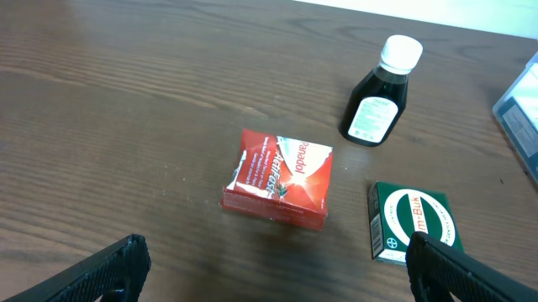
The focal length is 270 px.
If this photo were cropped to just its right half, would most of the barcode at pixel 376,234 survive the crop? Answer: yes
Which way, left or right, should you tell someone standing behind the camera and facing the same way to turn so the green box at pixel 408,209 is straight ahead? Answer: right
Would recording the width of the white cap at pixel 402,49 in place of the width of the red box at pixel 277,189 overestimate or underestimate the true width of the red box at pixel 277,189? Answer: underestimate
Is the claim 'the green box at pixel 408,209 is not on the right side of the photo' correct? Answer: no
